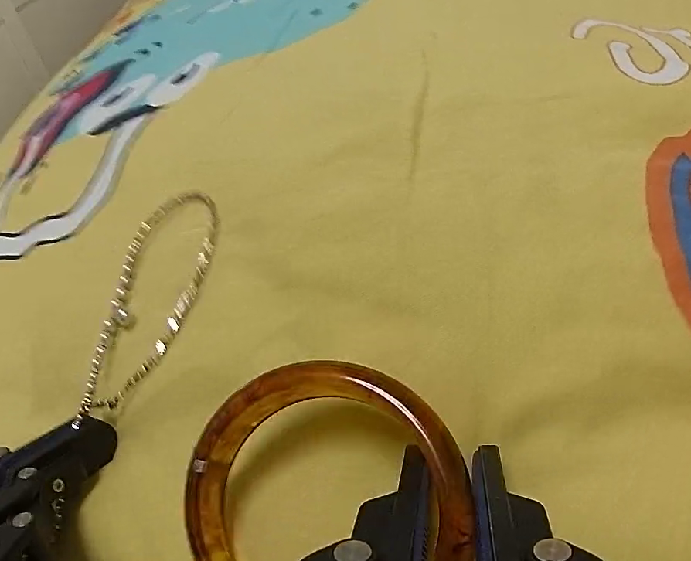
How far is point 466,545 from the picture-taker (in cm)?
9.1

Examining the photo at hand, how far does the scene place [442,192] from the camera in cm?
16.7

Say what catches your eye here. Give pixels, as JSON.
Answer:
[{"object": "necklace", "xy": [168, 304]}, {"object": "amber bangle", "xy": [315, 467]}]

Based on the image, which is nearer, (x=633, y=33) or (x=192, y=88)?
(x=633, y=33)

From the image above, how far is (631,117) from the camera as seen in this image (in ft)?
0.551

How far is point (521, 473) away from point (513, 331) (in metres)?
0.040

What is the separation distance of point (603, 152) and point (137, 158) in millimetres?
259

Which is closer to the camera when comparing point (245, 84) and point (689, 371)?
point (689, 371)

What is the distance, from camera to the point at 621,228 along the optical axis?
5.36 inches

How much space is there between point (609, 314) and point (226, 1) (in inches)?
24.02

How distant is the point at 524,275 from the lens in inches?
5.36

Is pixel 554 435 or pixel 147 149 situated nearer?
pixel 554 435

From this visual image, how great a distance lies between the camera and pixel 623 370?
0.109 m

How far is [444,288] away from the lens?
14.2 centimetres

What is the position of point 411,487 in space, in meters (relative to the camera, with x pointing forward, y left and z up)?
(0.094, -0.013, -0.044)

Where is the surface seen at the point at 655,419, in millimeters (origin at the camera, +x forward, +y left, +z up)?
(98, -77, -34)

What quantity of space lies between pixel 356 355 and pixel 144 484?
3.30 inches

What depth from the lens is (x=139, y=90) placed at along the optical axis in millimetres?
373
